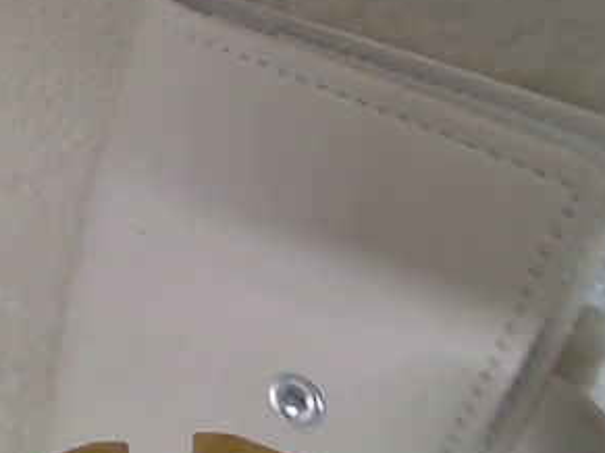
- From the camera, how far is the beige wallet @ (329, 289)? Round it.
- 0.13 meters
- Compute the depth of pixel (5, 300) in camera coordinates. Round it.
- 0.17 meters
- How much distance separates the camera from pixel (408, 82)? Round it.
- 0.12 meters
- How far away does pixel (202, 50) sit from the point where this was shot? Round it.
- 0.12 meters
- I'm wondering how far pixel (5, 300) is from the beige wallet @ (329, 289). Round it.
- 0.08 meters
- How far does the camera sit from pixel (454, 165)? Round it.
- 0.11 meters
- Which sits in front relative to the camera, pixel (443, 406) or pixel (67, 385)?
- pixel (443, 406)
